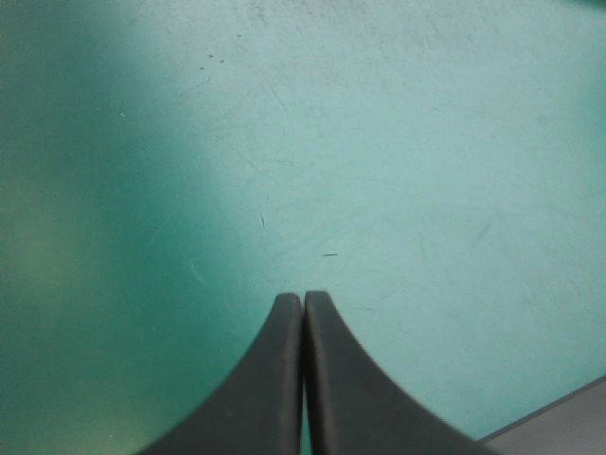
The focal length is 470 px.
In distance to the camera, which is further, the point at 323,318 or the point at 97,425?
the point at 97,425

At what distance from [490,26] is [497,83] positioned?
5.5 cm

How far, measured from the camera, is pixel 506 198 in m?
0.31

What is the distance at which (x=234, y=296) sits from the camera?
29.2cm

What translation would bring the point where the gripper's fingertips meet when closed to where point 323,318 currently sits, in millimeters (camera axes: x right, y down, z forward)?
(4, -7, -20)

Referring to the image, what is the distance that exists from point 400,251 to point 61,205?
0.23 meters

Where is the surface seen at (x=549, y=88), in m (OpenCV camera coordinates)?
(0.181, -0.084, 0.343)

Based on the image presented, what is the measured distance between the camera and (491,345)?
10.75 inches

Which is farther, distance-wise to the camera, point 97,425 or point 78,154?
point 78,154

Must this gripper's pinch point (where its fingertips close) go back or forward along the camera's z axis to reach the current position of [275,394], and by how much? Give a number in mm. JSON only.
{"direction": "back", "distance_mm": 46}

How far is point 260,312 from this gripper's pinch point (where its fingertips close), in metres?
0.17

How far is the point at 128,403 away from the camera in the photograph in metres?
0.27

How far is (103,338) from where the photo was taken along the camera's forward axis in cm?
28.5

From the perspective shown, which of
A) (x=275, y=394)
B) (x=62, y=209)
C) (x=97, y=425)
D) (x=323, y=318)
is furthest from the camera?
(x=62, y=209)

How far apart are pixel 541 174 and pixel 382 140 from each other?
107 mm

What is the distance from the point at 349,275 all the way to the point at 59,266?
0.614 feet

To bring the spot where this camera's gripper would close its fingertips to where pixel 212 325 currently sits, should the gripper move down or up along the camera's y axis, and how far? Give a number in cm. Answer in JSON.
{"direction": "down", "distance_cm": 4.2}

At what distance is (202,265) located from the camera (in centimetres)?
30.1

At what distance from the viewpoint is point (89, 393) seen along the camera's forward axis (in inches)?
10.75

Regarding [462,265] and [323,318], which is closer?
[323,318]

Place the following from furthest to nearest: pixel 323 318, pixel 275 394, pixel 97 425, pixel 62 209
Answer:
pixel 62 209, pixel 97 425, pixel 323 318, pixel 275 394

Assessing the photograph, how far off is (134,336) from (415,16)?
0.31m

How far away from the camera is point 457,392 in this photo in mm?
263

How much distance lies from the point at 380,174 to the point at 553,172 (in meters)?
0.11

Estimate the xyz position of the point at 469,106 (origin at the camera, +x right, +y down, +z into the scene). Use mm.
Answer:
(123, -70, 340)

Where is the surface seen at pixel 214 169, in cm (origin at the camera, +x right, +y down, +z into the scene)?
(-6.0, -2.5, 32.9)

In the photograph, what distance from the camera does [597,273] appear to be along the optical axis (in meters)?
0.29
